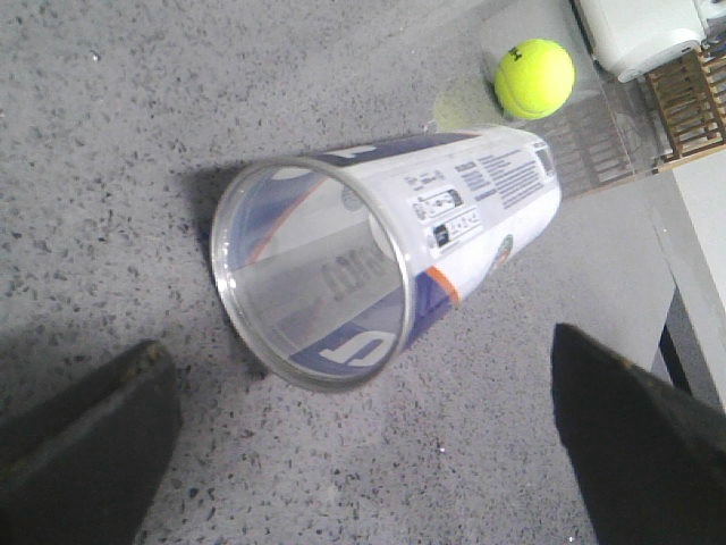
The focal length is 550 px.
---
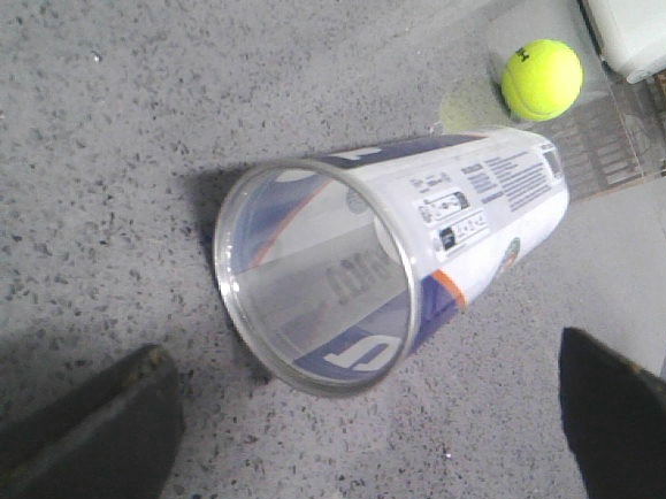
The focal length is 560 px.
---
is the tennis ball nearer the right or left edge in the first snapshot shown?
Right
